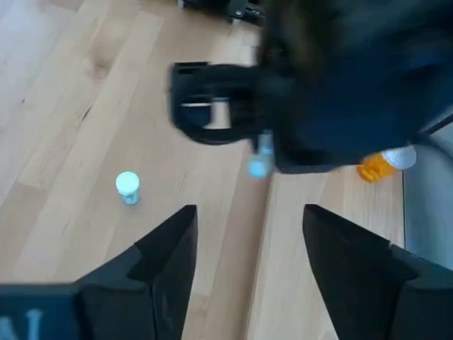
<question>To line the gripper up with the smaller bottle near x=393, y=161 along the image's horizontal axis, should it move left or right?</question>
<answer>Right</answer>
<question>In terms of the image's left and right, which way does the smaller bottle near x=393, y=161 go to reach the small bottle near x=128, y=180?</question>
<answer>Left</answer>
